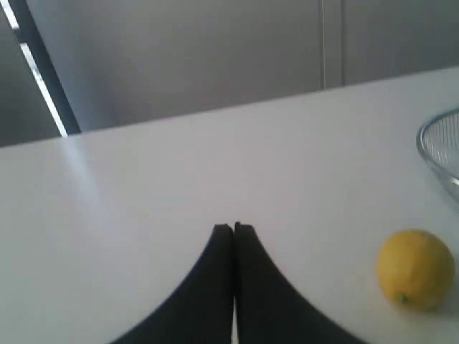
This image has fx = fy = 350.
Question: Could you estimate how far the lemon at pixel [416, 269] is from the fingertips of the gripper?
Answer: Approximately 20.3 cm.

